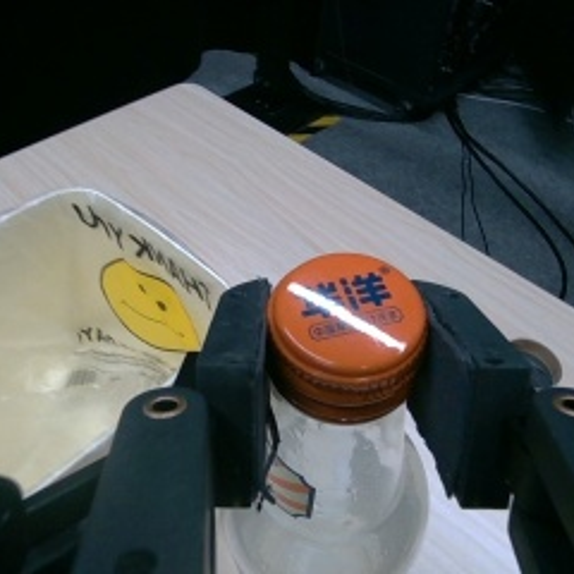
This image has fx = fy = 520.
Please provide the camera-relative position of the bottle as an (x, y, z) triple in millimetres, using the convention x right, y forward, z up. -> (9, 92, 0)
